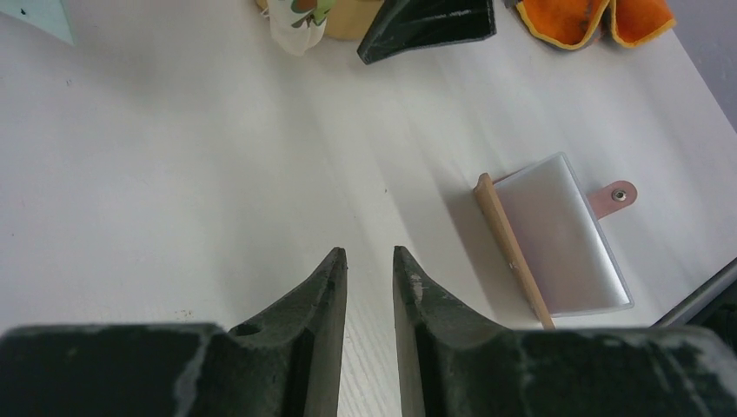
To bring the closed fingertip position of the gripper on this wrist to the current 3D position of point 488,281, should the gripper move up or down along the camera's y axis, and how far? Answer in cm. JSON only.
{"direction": "down", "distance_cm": 3.1}

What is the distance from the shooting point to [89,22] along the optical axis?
0.213 m

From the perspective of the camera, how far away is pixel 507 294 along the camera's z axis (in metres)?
0.258

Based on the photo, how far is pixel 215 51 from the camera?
0.235 metres

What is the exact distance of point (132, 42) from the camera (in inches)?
8.58

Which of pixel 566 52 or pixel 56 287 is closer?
pixel 56 287

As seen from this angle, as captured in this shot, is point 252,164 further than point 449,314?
Yes

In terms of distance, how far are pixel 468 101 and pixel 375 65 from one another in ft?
0.265

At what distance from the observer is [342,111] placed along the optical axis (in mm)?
255

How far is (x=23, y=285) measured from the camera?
0.546 ft

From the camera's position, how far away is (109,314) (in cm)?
17.4

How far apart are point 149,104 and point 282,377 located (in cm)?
21.5

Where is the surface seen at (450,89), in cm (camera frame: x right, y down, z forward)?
(6.1, -9.6, 29.8)

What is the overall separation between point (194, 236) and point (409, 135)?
0.510 ft

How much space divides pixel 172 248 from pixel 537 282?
0.220m

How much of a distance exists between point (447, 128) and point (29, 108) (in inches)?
9.80

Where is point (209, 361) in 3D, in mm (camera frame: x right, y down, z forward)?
(-15, 14, 34)

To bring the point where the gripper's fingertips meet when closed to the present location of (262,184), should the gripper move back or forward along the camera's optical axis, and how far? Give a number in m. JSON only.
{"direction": "forward", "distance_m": 0.071}

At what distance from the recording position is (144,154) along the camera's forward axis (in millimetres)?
202

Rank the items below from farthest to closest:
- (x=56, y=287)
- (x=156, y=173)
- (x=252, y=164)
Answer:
(x=252, y=164) → (x=156, y=173) → (x=56, y=287)

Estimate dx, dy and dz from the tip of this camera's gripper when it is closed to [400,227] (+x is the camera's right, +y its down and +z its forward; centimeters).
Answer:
(1.9, -0.7, 9.5)

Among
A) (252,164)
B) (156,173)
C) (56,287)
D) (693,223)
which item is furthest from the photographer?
(693,223)

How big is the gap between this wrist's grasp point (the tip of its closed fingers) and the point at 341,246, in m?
0.079

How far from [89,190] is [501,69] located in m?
0.313

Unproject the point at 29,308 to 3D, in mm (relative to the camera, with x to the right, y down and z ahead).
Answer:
(-152, 44, 165)

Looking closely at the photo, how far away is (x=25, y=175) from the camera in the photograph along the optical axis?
179 millimetres
